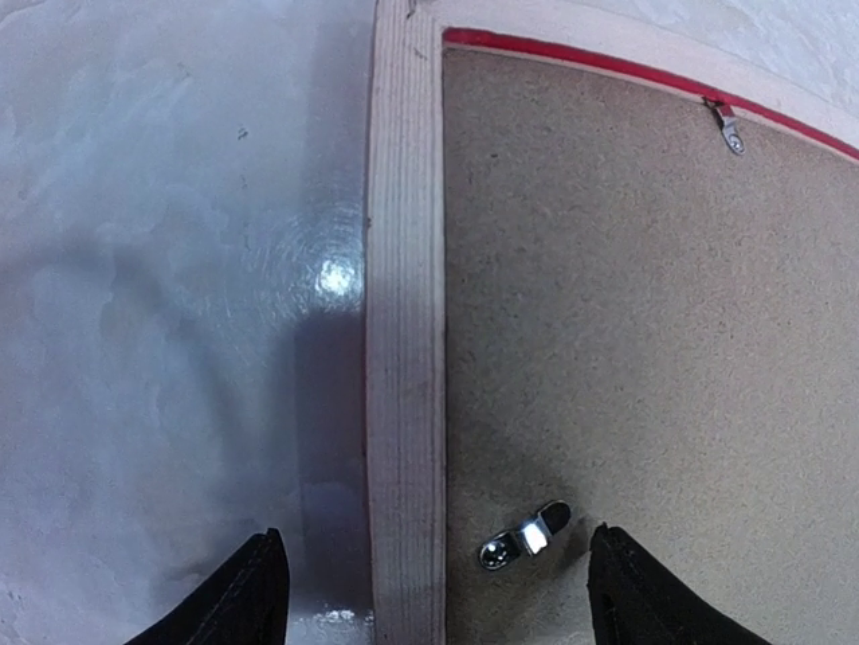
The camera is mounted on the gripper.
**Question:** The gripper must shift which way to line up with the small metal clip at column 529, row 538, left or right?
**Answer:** right

